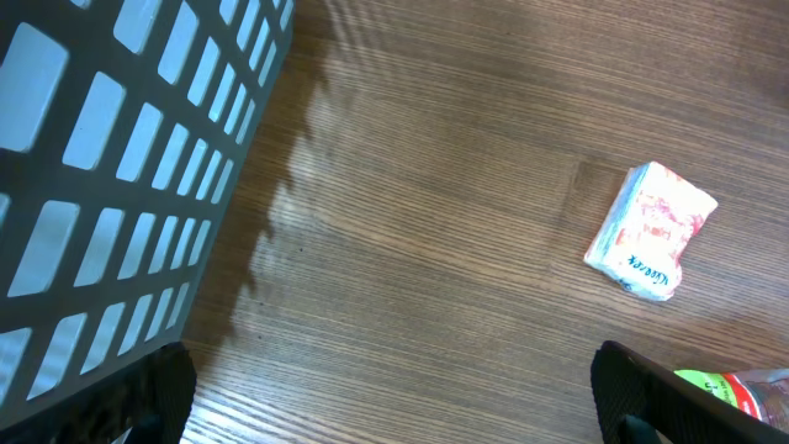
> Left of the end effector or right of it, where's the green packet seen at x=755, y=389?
right
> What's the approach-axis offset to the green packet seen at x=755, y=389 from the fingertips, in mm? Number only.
105
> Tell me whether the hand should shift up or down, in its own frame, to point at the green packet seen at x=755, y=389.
down
